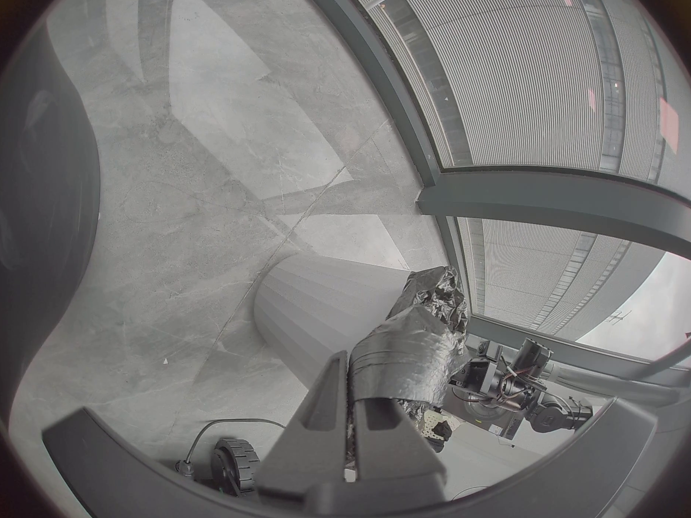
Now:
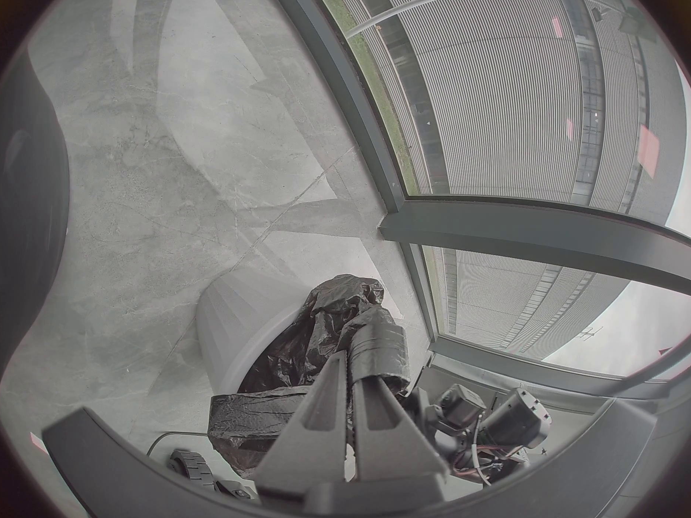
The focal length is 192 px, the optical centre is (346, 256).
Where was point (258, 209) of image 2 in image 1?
[304, 182]
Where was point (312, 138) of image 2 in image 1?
[349, 111]
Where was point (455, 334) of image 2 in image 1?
[486, 315]
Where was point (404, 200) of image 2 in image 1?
[440, 173]
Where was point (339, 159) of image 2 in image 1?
[375, 131]
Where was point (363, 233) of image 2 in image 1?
[402, 207]
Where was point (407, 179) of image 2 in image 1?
[441, 151]
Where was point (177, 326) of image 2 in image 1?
[225, 308]
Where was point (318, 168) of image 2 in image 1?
[357, 141]
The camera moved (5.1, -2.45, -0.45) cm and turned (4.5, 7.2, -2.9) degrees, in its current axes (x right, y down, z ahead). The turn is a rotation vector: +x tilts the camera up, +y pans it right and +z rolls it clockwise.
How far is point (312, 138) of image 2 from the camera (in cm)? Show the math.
Same point in image 1: (349, 111)
Lens distortion: too large to triangulate
Depth ≈ 39.0 cm
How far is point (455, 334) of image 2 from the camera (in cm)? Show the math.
Same point in image 1: (486, 315)
Lens distortion: too large to triangulate
Depth ≈ 145.7 cm
